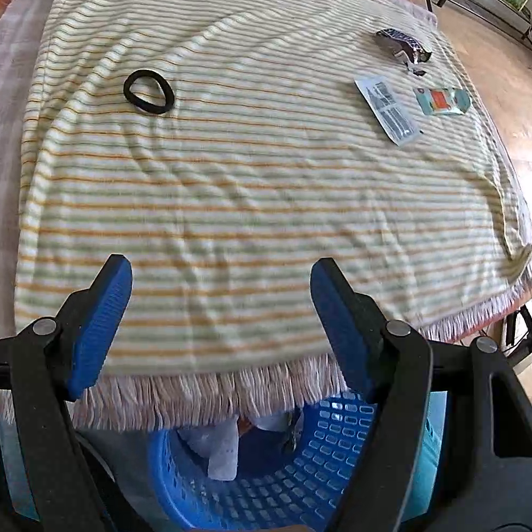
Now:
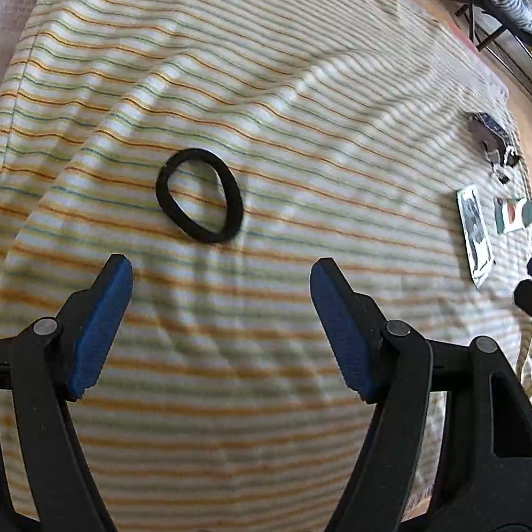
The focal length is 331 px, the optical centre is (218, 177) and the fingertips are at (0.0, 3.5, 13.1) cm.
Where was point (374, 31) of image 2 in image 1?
out of view
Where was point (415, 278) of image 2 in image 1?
[320, 133]
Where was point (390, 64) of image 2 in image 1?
[287, 12]
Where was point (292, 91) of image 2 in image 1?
[201, 37]
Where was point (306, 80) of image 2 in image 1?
[211, 30]
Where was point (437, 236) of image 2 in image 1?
[340, 109]
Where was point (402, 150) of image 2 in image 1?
[296, 58]
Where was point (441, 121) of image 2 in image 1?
[340, 40]
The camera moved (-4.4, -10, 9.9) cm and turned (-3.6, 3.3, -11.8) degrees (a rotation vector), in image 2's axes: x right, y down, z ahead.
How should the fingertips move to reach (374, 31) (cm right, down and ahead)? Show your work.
In image 1: out of view, so can't triangulate
Estimated depth ≈ 24.9 cm
Right of the camera ≈ 13.9 cm
Down from the camera ≈ -12.9 cm
Offset = (right, down, depth) − fingertips = (13.9, -12.9, 24.9) − (0.0, 3.5, 13.1) = (13.9, -16.4, 11.8) cm
Is that point where the fingertips would close? no
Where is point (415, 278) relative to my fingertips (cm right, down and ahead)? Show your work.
In image 1: (320, 133)
Lens distortion: too large to triangulate
Estimated depth ≈ 17.1 cm
Right of the camera ≈ 12.2 cm
Down from the camera ≈ 6.3 cm
Offset = (right, down, depth) − fingertips = (12.2, 6.3, 17.1) − (0.0, 3.5, 13.1) = (12.2, 2.8, 4.0) cm
Is that point where the fingertips would close? no
